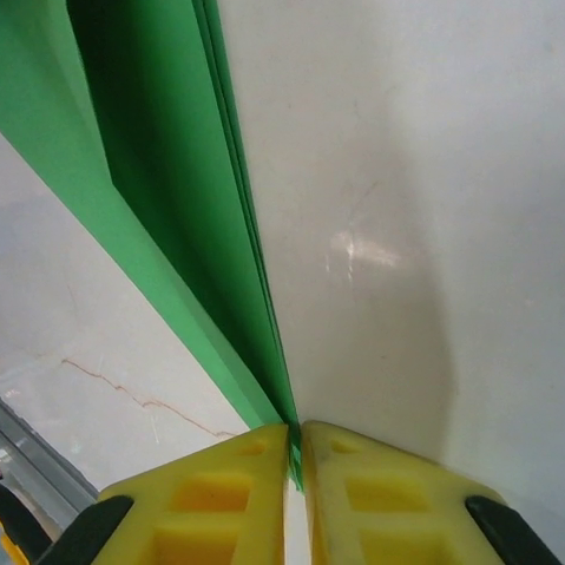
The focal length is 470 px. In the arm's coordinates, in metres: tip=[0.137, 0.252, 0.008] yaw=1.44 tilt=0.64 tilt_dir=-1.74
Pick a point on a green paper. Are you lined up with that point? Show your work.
Green paper: at (137, 149)
Going straight down, the gripper lands at: (300, 447)
Gap right in the picture ≈ -0.039 m
Gap up in the picture ≈ 0.055 m
Picture right, in the arm's axes = (cos(yaw), sin(yaw)) = (cos(1.44), sin(1.44)) = (0.130, 0.991)
Picture up, in the arm's axes = (-sin(yaw), cos(yaw)) = (-0.991, 0.130)
Move = gap right × picture right + gap up × picture up = -0.039 × (0.130, 0.991) + 0.055 × (-0.991, 0.130) = (-0.060, -0.031) m
Goal = tip + move = (0.137, 0.252) + (-0.060, -0.031) = (0.077, 0.221) m
Length of the move = √((-0.060)² + (-0.031)²) = 0.068 m
Lined up (within 0.02 m)? 0.068 ≥ 0.02, so no
